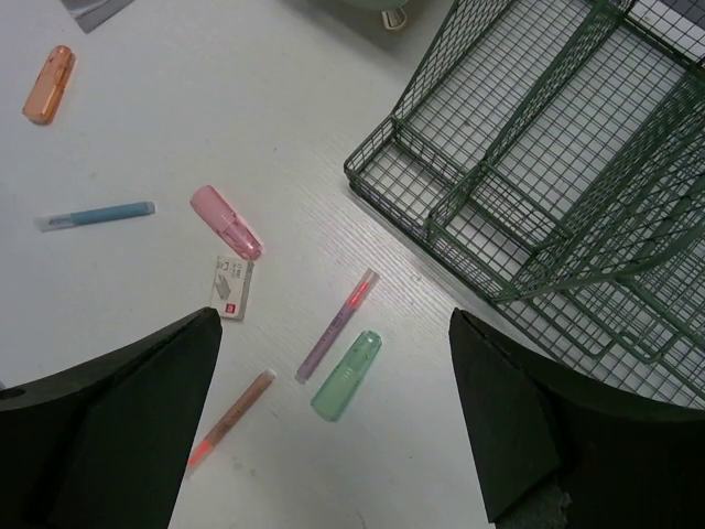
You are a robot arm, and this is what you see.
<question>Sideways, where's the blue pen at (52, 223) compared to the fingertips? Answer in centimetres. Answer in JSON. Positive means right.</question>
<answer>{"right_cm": -29.6}</answer>
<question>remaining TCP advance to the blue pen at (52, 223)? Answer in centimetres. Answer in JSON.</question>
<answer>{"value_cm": 22.3}</answer>
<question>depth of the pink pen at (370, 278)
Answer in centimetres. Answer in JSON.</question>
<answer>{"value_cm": 39.7}</answer>
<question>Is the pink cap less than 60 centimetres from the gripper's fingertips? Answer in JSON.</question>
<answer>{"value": true}</answer>
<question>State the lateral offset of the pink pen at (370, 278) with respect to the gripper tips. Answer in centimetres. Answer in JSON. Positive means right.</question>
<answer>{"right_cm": 2.2}</answer>
